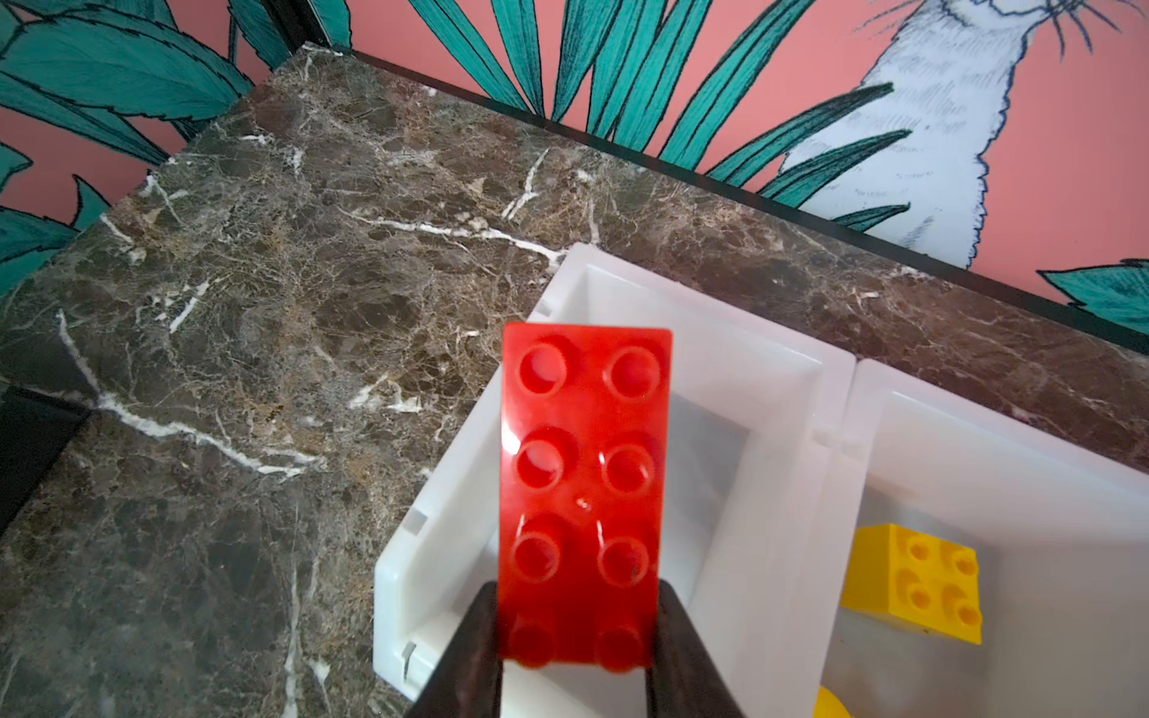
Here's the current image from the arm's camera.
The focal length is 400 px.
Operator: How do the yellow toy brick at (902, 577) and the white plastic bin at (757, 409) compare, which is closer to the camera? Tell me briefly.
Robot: That's the yellow toy brick.
